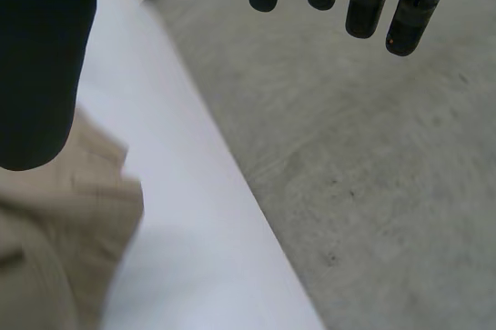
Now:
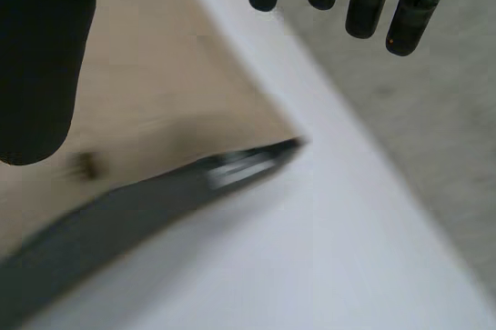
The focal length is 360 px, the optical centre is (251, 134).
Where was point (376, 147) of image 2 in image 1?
[318, 316]
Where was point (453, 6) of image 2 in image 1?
[393, 193]
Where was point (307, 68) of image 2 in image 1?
[258, 226]
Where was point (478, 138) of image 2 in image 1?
[414, 324]
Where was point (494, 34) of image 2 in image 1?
[427, 225]
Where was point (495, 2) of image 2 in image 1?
[427, 197]
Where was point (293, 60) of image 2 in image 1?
[245, 217]
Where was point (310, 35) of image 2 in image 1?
[265, 192]
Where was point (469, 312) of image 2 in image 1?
out of view
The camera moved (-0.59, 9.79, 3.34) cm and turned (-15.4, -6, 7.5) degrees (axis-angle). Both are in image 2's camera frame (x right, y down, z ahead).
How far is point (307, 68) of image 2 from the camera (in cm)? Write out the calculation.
Same point in image 1: (258, 226)
Lens distortion: small
Without the rotation = (258, 226) rotated by (15.4, 6, -7.5) degrees = (301, 124)
Shift in y = 124 - 68 = 56 px
Pixels from centre = 124 - 134 = -10 px
Depth = (focal length * move down - pixels from centre * move ahead) / shift = (360 * 9.79 - (-10) * 3.34) / 56 = (3524.4 - (-33.4)) / 56 = 3557.8 / 56 = 63.5 cm
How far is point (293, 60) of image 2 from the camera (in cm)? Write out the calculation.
Same point in image 1: (245, 217)
Lens distortion: small
Without the rotation = (245, 217) rotated by (15.4, 6, -7.5) degrees = (287, 117)
Shift in y = 117 - 60 = 57 px
Pixels from centre = 117 - 134 = -17 px
Depth = (focal length * move down - pixels from centre * move ahead) / shift = (360 * 9.79 - (-17) * 3.34) / 57 = (3524.4 - (-56.78)) / 57 = 3581.18 / 57 = 62.8 cm
